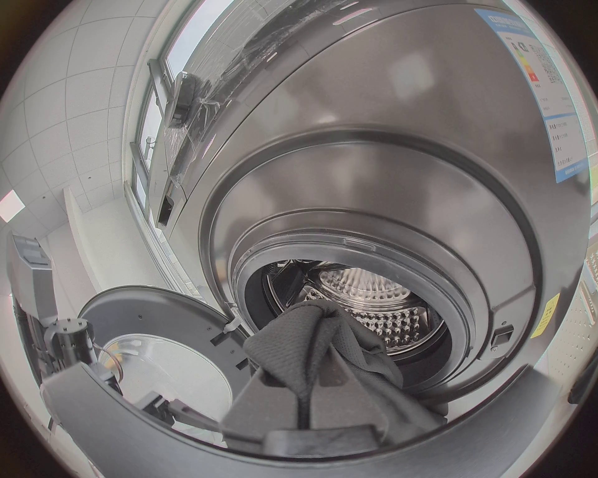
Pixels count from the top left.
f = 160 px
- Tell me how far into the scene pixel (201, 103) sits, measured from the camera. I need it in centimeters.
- 9.6 cm
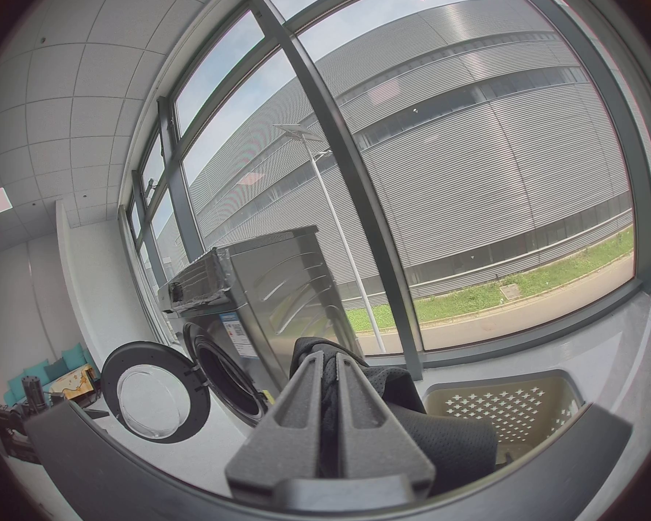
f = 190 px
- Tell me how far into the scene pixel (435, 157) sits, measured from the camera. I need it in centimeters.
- 63.6 cm
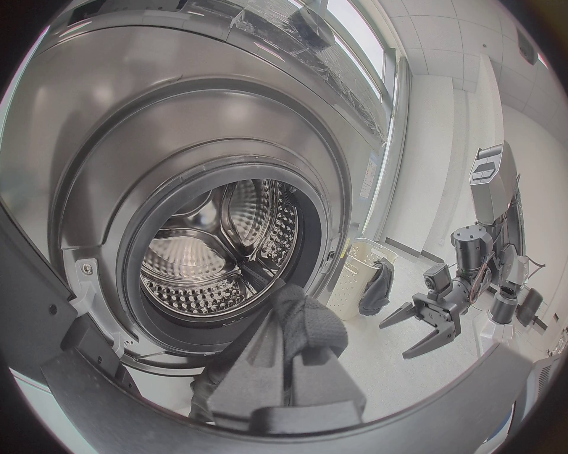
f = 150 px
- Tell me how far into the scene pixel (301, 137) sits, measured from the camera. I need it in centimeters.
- 16.6 cm
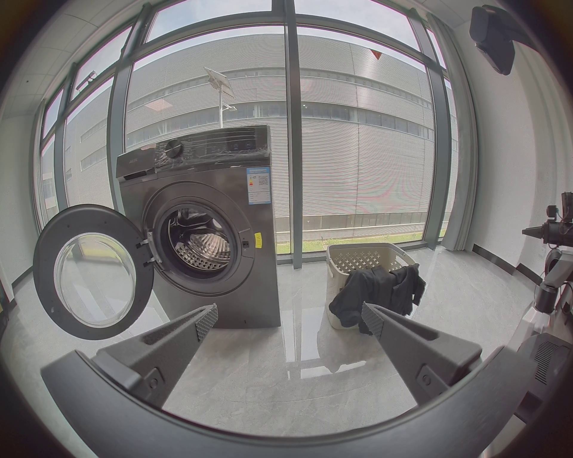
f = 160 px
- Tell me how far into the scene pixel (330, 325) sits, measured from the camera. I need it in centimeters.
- 67.9 cm
